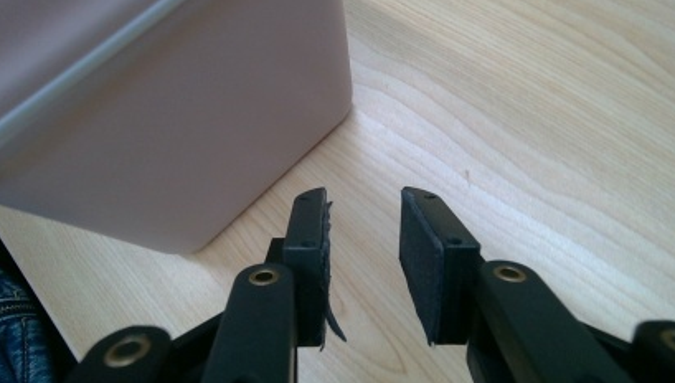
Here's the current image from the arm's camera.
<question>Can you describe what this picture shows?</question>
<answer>A black two-fingered gripper is open above a light wood-grain surface, next to a pale pinkish plastic container, with a bit of blue denim at the lower left edge.</answer>
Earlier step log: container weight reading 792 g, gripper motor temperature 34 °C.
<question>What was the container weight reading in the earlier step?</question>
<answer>The container weight reading was 792 g.</answer>
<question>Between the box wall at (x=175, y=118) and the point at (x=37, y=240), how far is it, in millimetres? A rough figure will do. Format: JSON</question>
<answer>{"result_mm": 172}</answer>
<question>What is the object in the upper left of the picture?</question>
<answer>It is a pale pinkish plastic box or bin.</answer>
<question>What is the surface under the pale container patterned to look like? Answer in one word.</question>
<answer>Wood</answer>
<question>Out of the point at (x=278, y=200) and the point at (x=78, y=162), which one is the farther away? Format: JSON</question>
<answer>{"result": "point at (x=278, y=200)"}</answer>
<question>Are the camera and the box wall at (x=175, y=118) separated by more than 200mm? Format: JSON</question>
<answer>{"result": false}</answer>
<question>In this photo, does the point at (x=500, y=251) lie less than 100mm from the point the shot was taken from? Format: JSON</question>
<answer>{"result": false}</answer>
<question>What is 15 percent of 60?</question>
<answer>It is 9.</answer>
